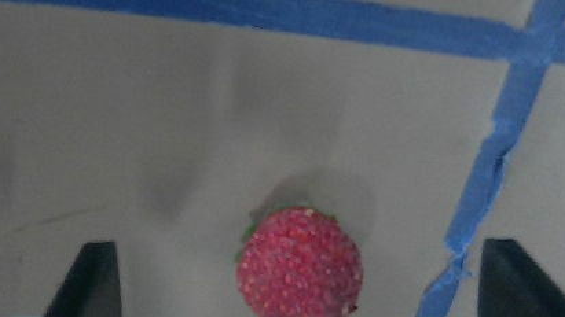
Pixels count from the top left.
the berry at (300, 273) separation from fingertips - 1.1 centimeters
